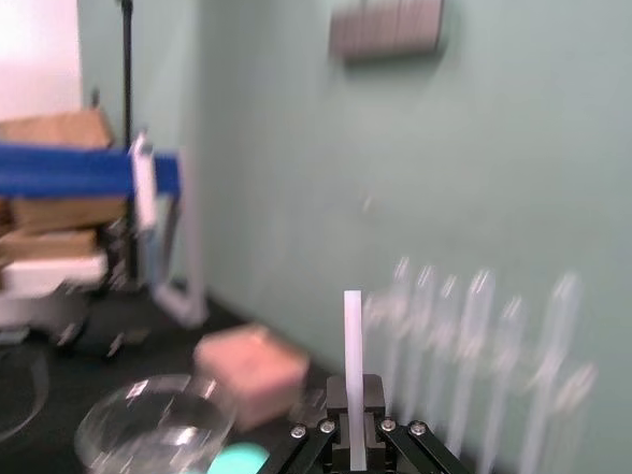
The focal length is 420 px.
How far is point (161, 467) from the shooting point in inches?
9.43

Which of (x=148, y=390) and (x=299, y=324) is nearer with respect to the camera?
(x=148, y=390)

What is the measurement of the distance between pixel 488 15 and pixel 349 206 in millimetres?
432

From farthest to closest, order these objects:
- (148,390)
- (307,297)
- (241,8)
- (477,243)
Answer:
(241,8), (307,297), (477,243), (148,390)

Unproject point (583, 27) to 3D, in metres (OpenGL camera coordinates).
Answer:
(0.361, 0.283, -0.557)

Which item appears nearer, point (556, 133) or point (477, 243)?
point (556, 133)

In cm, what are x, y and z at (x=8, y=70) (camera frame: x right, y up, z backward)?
(-157.9, 85.5, -219.8)

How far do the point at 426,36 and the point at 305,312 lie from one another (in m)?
0.668

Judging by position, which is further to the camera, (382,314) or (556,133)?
(556,133)

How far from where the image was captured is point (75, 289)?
426 millimetres

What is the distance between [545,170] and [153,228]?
58.6 centimetres

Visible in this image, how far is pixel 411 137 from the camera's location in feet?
2.555

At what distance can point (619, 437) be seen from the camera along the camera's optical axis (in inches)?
22.10

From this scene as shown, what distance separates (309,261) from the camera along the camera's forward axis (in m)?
1.028

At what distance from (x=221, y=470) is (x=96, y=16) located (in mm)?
2500

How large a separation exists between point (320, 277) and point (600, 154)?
2.027 feet

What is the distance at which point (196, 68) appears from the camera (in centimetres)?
136.7

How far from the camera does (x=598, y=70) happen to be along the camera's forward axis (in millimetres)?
548

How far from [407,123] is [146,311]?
572 millimetres

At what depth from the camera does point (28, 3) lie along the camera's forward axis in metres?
2.200

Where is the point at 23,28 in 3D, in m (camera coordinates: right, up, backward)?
(-1.505, 1.073, -2.203)

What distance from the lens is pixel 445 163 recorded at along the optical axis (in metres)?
0.729

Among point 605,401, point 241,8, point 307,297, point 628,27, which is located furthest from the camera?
point 241,8
